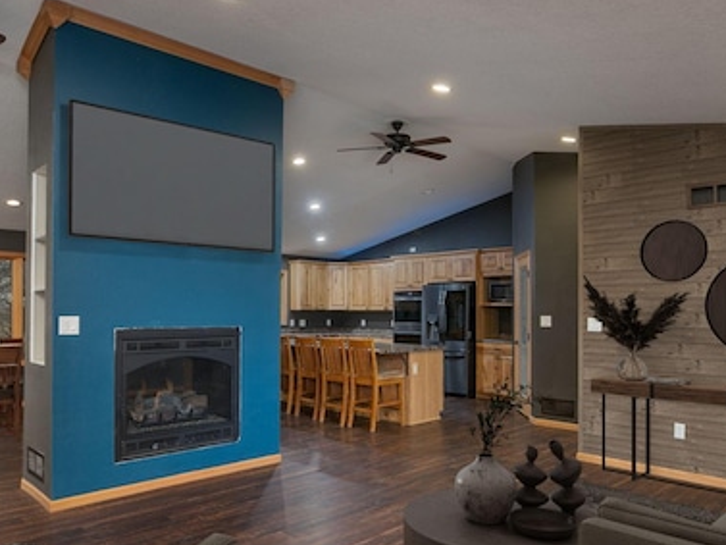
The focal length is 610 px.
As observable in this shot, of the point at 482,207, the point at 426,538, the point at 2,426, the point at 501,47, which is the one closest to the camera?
the point at 426,538

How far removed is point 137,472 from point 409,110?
11.5 ft

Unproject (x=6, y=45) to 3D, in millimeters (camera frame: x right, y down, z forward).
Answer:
(-2455, -1553, 4251)

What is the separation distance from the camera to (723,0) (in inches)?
103

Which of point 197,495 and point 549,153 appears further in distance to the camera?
point 549,153

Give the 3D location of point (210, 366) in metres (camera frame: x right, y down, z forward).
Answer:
(-1.14, 0.71, 4.47)

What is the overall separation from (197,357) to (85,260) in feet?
3.37

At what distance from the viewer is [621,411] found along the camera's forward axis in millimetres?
4814

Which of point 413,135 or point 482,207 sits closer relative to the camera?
point 413,135

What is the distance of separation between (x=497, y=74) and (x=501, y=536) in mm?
2850

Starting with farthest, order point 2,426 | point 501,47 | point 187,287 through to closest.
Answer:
point 2,426 → point 187,287 → point 501,47

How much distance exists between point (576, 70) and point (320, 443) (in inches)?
143

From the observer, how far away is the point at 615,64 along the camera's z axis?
3.50 meters

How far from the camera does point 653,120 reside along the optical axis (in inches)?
180

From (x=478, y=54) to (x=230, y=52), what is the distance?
5.45 feet

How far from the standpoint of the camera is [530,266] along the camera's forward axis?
6.76 meters

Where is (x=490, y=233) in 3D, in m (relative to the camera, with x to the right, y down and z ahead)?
(1.87, -0.55, 9.04)

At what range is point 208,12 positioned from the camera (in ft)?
11.6

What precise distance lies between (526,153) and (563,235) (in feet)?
3.31

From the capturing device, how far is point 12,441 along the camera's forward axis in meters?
5.35

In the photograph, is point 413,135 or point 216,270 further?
point 413,135

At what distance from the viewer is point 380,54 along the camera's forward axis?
12.6 feet

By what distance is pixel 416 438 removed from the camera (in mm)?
5673
